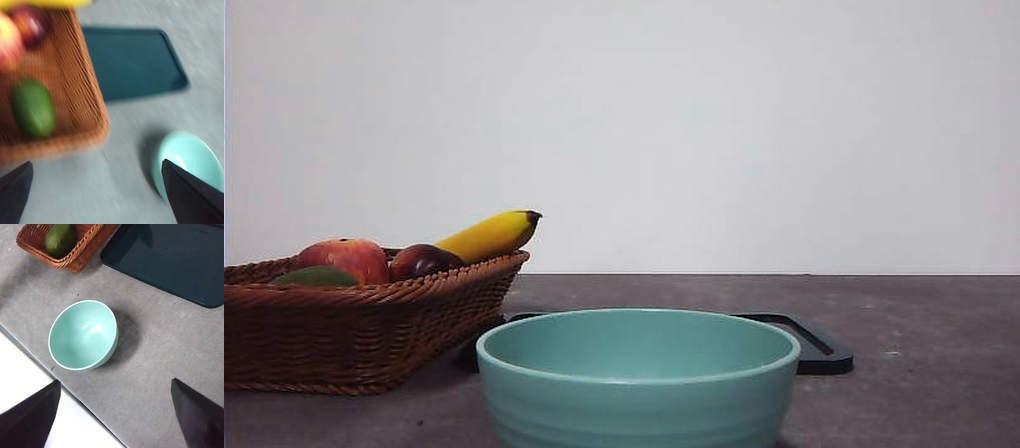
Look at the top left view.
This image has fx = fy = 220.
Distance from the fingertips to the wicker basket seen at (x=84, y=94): 0.208 m.
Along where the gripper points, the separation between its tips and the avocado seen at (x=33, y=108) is 0.151 m.
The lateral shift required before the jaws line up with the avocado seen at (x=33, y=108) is 0.082 m to the left.
